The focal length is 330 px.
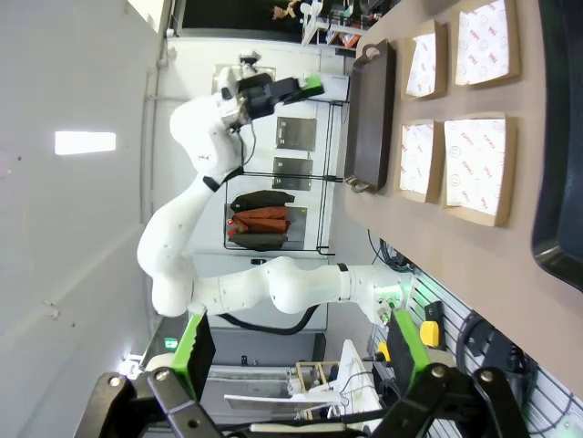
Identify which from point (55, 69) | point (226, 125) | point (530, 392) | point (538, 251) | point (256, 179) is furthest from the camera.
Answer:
point (256, 179)

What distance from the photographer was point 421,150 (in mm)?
572

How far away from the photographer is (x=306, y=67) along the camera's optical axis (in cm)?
430.7

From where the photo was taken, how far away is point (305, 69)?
431.1 centimetres

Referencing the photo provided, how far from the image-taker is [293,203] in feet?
14.87

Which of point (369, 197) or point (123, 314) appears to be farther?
point (123, 314)

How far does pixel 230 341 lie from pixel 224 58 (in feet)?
13.38

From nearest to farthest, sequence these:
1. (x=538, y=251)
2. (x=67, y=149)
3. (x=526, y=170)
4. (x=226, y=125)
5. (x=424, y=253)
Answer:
1. (x=538, y=251)
2. (x=526, y=170)
3. (x=424, y=253)
4. (x=226, y=125)
5. (x=67, y=149)

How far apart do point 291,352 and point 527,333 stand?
4.72m

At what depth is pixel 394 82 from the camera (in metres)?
0.70

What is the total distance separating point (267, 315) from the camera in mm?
4479

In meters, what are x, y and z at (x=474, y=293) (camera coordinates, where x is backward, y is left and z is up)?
(-0.428, -0.266, -0.096)

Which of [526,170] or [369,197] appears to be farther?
[369,197]

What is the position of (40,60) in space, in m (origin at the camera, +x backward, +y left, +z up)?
(-1.552, 1.712, 1.130)

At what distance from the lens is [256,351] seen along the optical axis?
15.153 feet

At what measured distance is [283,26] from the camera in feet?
14.14

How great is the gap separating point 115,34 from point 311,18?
6.623 ft

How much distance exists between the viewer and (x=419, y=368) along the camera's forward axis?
0.09 metres

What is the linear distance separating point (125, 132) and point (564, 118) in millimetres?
3870

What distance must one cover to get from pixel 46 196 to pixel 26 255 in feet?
1.56

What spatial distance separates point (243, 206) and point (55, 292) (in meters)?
2.65

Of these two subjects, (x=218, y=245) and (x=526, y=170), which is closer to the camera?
(x=526, y=170)

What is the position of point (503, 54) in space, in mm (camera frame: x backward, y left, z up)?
(-343, -289, 238)
